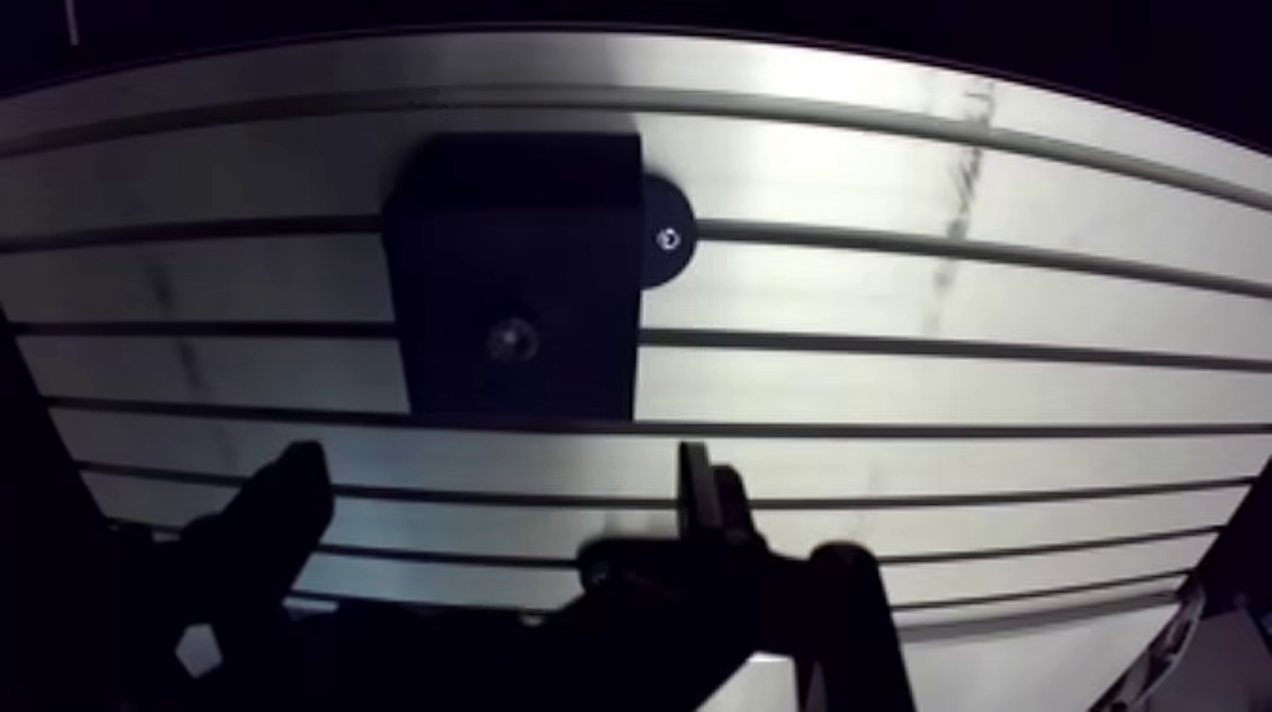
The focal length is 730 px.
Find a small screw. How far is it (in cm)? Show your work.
Location: (513, 334)
Edges: (487, 340), (538, 340)
Apparent span = 538 - 487 = 51 px
Actual span ≈ 1.5 cm
Depth = focal length × actual span / apparent span = 730 × 1.5 / 51 = 21.5 cm
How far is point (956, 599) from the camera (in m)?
0.424
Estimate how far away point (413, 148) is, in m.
0.250
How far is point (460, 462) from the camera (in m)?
0.344
